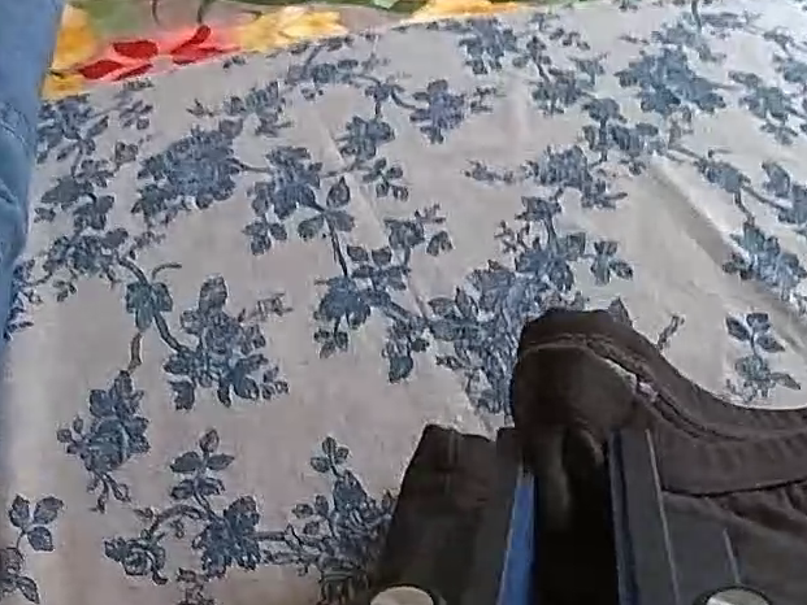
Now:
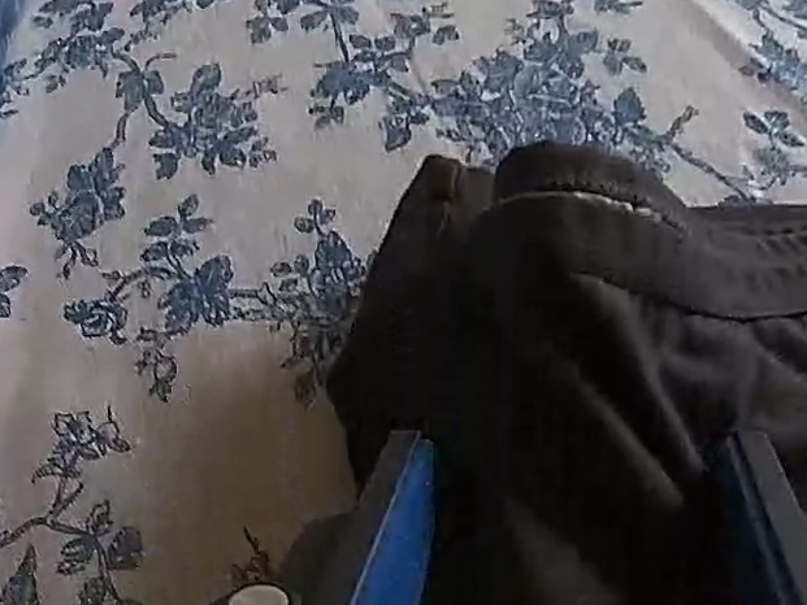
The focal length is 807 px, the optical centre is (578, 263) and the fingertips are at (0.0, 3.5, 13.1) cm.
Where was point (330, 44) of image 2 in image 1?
[329, 257]
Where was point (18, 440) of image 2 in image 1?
out of view
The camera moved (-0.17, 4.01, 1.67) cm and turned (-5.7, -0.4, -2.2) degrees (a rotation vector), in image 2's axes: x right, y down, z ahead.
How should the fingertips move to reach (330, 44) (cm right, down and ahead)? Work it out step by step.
Same point in image 1: (329, 257)
Lens distortion: too large to triangulate
Estimated depth ≈ 24.9 cm
Right of the camera ≈ -8.1 cm
Down from the camera ≈ -7.2 cm
From the fingertips = (right, down, depth) - fingertips = (-8.1, -7.2, 24.9) - (0.0, 3.5, 13.1) = (-8.1, -10.7, 11.8) cm
Would the fingertips close on that exact spot? no
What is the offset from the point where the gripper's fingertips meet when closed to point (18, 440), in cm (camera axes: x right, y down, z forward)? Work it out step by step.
Same point in image 1: out of view, so can't triangulate
Estimated depth ≈ 13.8 cm
Right of the camera ≈ -11.9 cm
Down from the camera ≈ 3.8 cm
From the fingertips = (right, down, depth) - fingertips = (-11.9, 3.8, 13.8) - (0.0, 3.5, 13.1) = (-11.9, 0.3, 0.7) cm
Would the fingertips close on that exact spot? no
